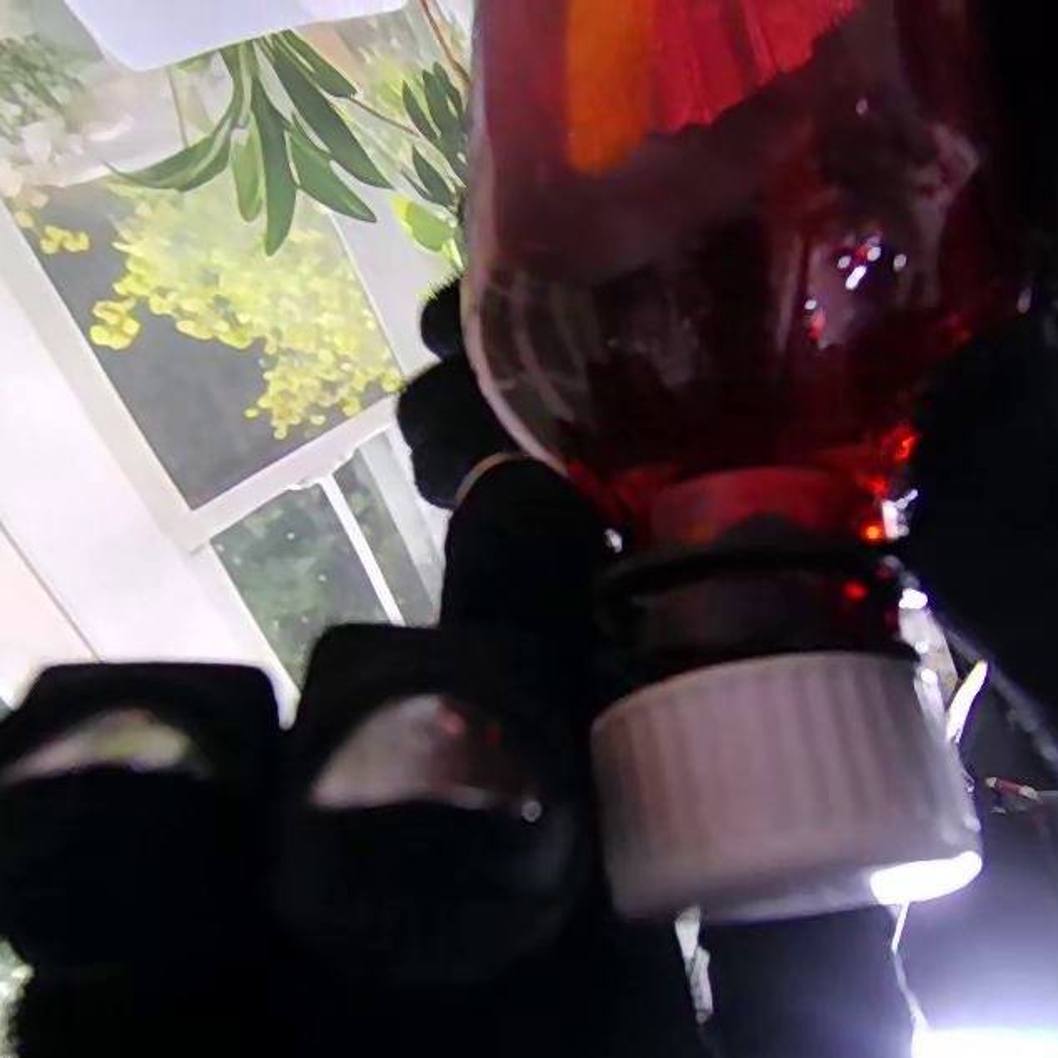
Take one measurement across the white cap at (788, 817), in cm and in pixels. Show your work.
True size ≈ 2.1 cm
Opposite edges: (769, 658), (800, 914)
Size in the image = sqrt((800 - 769)^2 + (914 - 658)^2) = 258 px
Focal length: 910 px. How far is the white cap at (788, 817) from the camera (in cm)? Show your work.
Depth = focal length * true size / size in the image = 910 * 2.1 / 258 = 7.4 cm
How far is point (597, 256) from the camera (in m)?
0.08
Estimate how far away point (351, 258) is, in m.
0.60
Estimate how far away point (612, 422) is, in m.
0.09
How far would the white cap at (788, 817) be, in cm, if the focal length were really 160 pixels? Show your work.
Depth = focal length * true size / size in the image = 160 * 2.1 / 258 = 1.3 cm
